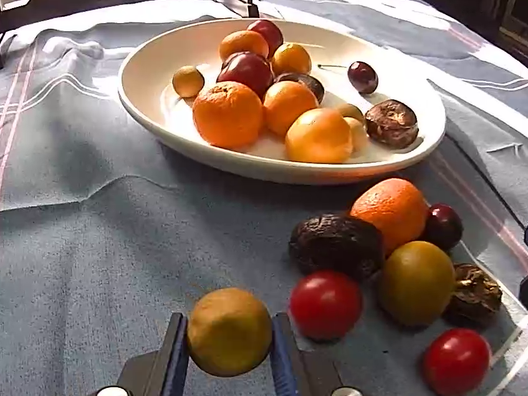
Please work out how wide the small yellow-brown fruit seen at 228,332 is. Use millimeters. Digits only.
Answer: 25
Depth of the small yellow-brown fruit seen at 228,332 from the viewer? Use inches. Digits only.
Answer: 4.3
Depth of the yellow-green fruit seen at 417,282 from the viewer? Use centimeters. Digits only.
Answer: 15.4
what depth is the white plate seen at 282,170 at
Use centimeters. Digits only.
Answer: 19.6
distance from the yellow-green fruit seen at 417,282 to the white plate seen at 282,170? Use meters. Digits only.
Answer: 0.088
